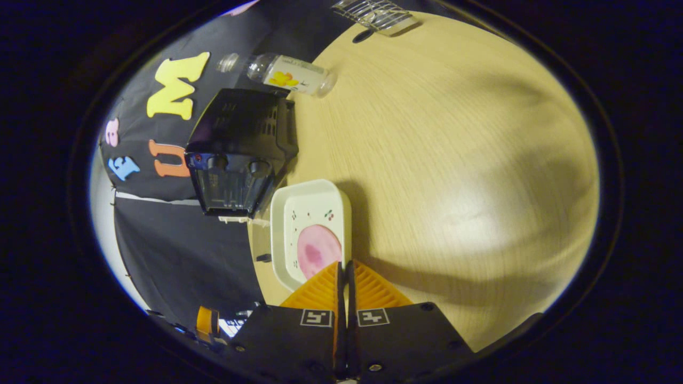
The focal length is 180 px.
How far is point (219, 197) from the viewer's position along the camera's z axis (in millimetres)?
328

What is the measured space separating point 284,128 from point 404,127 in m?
0.23

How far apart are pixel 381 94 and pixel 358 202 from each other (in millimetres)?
127

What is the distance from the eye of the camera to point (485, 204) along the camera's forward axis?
0.248 feet

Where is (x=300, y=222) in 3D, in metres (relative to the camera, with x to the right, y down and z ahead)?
(-0.051, 0.036, 0.207)

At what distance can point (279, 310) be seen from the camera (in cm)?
6.2

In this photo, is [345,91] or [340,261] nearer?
[340,261]

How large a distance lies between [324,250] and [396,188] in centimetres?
10.0

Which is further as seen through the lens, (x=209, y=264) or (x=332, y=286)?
(x=209, y=264)

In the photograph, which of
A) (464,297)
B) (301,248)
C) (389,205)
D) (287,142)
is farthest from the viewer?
(287,142)

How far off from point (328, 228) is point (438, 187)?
111mm

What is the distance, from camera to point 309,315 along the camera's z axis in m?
0.06

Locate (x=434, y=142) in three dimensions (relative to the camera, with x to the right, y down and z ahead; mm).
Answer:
(67, -44, 103)

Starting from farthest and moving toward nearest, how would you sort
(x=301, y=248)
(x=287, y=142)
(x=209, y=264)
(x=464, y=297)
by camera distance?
(x=209, y=264), (x=287, y=142), (x=301, y=248), (x=464, y=297)

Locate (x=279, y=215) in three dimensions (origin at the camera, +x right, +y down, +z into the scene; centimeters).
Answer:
(-8.8, 3.1, 23.5)

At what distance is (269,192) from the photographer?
0.33 meters

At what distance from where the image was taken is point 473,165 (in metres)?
0.08

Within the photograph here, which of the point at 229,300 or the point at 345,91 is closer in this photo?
the point at 345,91

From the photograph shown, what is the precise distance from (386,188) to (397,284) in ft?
0.30

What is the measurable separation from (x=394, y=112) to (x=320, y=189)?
112 millimetres

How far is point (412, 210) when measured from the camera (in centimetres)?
11.6

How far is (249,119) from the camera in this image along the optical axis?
0.783 ft

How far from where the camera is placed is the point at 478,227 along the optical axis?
7.7cm
